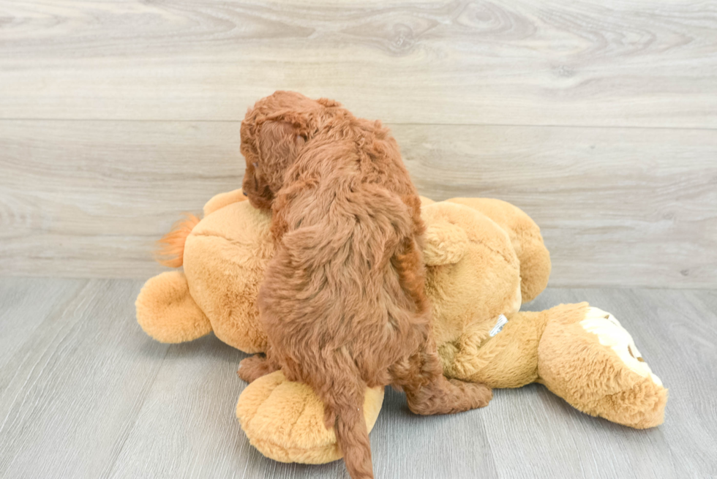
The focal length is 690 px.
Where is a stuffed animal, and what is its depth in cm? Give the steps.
Pixel: (462, 307)
Edge pixels: (140, 292), (633, 344)
Size in pixels = √((633 - 140)² + (344 - 292)²) = 496 px
True size ≈ 50.0 cm
Depth = focal length × true size / size in pixels = 690 × 50.0 / 496 = 69.6 cm
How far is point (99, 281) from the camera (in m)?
0.942
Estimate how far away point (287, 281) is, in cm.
57.2
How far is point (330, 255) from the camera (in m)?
0.569
